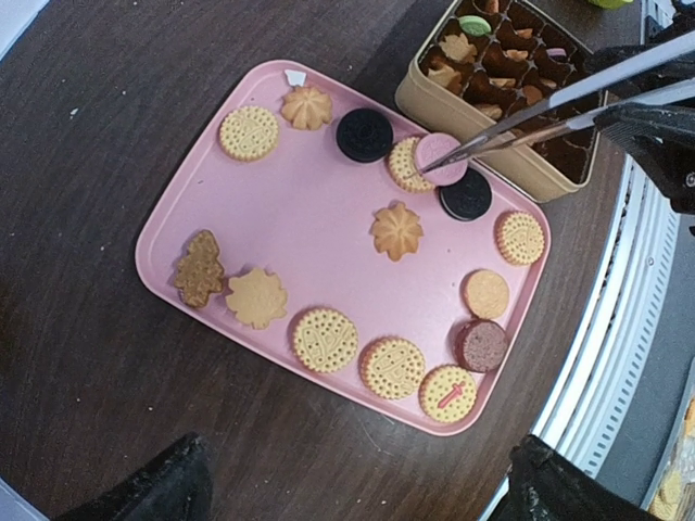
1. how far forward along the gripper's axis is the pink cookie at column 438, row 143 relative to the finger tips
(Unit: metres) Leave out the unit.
0.236
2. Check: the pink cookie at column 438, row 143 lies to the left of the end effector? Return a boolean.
false
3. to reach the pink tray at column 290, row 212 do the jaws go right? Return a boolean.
false
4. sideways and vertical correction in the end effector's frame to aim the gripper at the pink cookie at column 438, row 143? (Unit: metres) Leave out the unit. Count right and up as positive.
[0.062, 0.066]
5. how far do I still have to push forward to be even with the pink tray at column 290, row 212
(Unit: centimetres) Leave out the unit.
20.6
